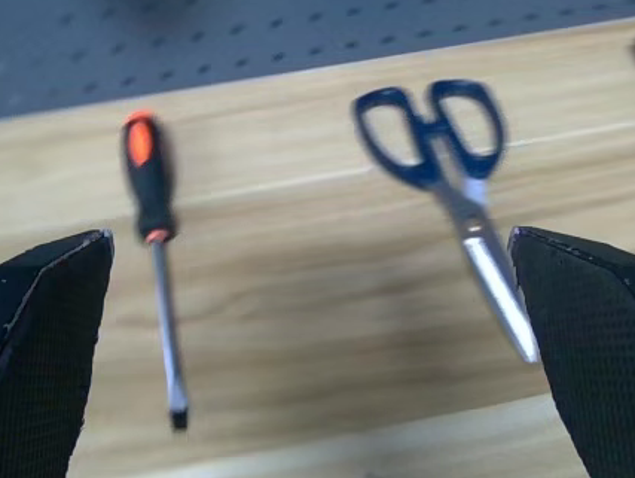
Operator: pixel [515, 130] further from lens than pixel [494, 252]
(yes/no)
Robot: yes
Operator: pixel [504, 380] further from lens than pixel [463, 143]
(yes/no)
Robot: no
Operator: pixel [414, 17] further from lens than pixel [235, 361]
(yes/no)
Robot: yes
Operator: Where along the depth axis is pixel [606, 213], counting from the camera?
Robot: 30.9cm
